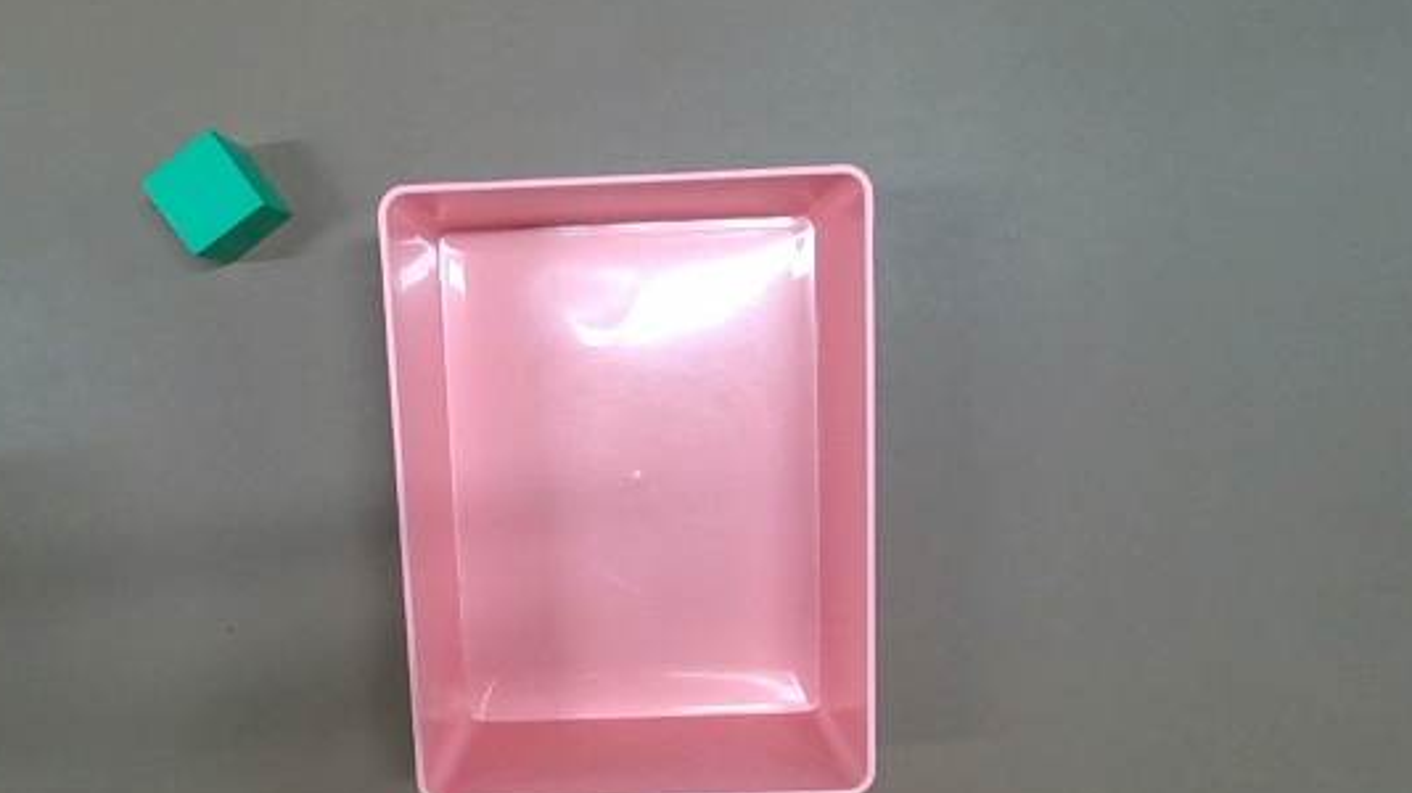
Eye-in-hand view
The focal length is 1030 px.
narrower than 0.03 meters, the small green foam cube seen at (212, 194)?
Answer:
no
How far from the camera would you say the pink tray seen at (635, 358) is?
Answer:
0.601 meters
